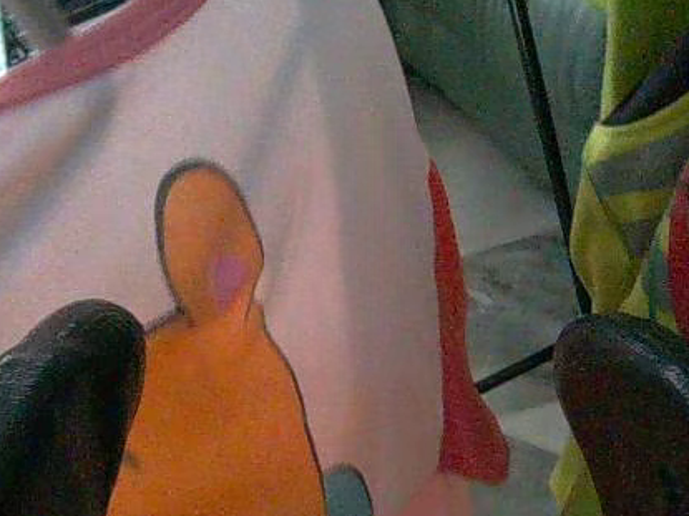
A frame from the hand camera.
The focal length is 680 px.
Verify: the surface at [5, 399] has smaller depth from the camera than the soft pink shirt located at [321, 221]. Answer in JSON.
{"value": true}
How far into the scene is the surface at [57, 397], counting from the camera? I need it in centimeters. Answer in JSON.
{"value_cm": 6.9}
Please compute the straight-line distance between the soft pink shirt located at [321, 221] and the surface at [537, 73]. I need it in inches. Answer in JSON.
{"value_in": 23.8}
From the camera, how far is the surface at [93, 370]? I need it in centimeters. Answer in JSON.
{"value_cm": 8.0}
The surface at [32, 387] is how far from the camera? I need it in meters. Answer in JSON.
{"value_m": 0.068}
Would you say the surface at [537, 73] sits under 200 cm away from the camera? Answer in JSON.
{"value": true}
